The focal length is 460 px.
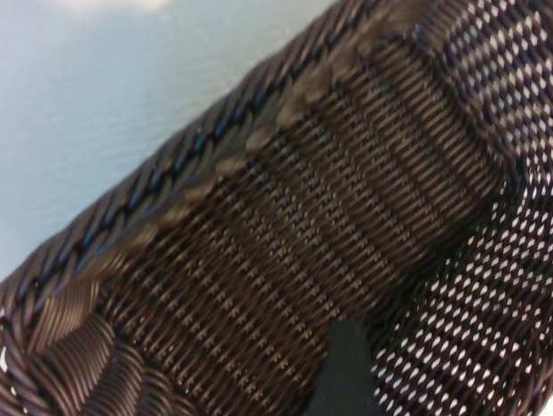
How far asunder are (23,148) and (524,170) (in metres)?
0.27

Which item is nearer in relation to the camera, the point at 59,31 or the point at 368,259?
the point at 59,31

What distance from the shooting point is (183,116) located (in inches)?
9.19

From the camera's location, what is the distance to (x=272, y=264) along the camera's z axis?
0.826 ft

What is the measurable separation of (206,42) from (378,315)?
181 millimetres

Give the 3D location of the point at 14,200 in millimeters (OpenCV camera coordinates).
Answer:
(-121, -4, 216)

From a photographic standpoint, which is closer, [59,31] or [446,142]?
[59,31]

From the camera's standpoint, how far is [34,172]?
0.22 metres

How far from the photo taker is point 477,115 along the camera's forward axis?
27.5cm

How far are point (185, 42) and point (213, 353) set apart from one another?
162 millimetres

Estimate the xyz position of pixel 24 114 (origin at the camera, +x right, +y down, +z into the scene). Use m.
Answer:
(-0.116, -0.043, 0.214)

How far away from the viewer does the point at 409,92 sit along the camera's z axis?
26.4 centimetres

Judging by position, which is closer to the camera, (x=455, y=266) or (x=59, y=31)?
(x=59, y=31)

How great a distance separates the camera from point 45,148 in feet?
0.71

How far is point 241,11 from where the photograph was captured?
23.7cm

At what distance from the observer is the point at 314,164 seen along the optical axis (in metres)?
0.25

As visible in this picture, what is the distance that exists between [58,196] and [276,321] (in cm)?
12.9

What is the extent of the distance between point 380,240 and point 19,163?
191 millimetres

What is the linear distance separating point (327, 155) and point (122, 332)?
0.14 metres

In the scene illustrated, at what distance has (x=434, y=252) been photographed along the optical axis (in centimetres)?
28.1

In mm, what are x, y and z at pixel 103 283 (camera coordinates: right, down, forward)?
(-85, 37, 228)
